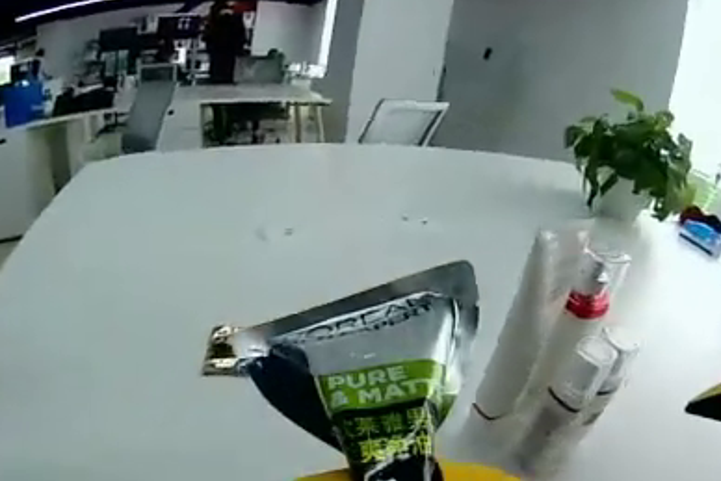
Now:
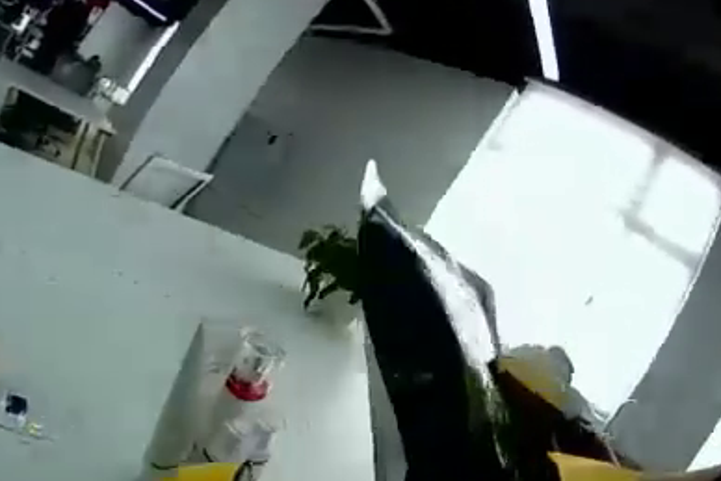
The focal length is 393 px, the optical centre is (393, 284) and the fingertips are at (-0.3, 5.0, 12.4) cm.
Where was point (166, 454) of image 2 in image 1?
[502, 401]
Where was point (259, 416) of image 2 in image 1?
[608, 334]
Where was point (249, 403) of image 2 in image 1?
[592, 321]
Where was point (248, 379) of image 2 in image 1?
[588, 293]
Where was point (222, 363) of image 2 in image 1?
[562, 278]
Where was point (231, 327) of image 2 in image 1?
[565, 235]
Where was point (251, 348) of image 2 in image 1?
[592, 253]
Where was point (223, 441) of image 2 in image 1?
[575, 373]
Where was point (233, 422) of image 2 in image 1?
[584, 348]
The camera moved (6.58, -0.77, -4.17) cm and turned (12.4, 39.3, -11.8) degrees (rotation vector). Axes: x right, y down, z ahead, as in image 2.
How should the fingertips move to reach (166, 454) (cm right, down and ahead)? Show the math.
In image 1: (502, 401)
Lens distortion: too large to triangulate
Depth ≈ 26.5 cm
Right of the camera ≈ -19.0 cm
Down from the camera ≈ 14.2 cm
From the fingertips = (right, down, depth) - fingertips = (-19.0, 14.2, 26.5) - (-0.3, 5.0, 12.4) = (-18.7, 9.2, 14.1) cm
Between the fingers? no
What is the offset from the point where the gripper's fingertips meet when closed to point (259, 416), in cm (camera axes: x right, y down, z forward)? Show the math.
In image 1: (608, 334)
Lens distortion: too large to triangulate
Depth ≈ 30.0 cm
Right of the camera ≈ -11.2 cm
Down from the camera ≈ 11.1 cm
From the fingertips = (right, down, depth) - fingertips = (-11.2, 11.1, 30.0) - (-0.3, 5.0, 12.4) = (-10.9, 6.1, 17.6) cm
Between the fingers? no
